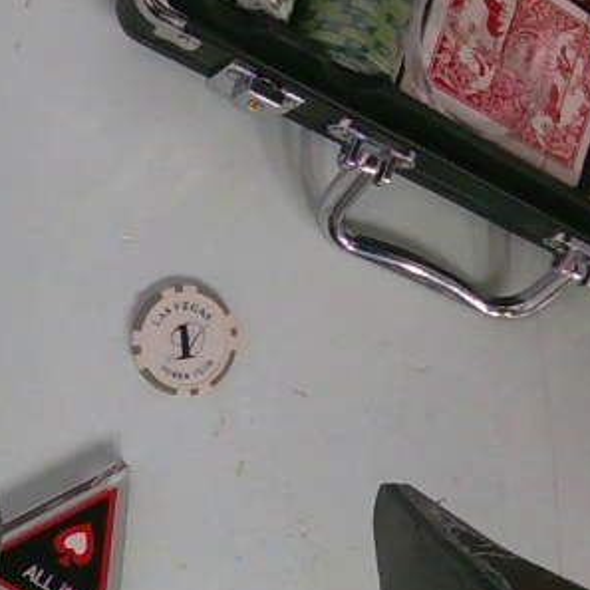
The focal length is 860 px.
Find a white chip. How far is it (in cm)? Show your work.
Location: (183, 338)
Edge pixels: (184, 285), (184, 394)
Size in the image = 394 - 285 = 109 px
Physical size ≈ 3.9 cm
Depth = focal length · physical size / size in the image = 860 · 3.9 / 109 = 30.8 cm
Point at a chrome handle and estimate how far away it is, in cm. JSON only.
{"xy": [370, 159], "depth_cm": 29.7}
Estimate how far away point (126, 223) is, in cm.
29.9
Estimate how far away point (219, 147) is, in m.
0.31
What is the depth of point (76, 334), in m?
0.30
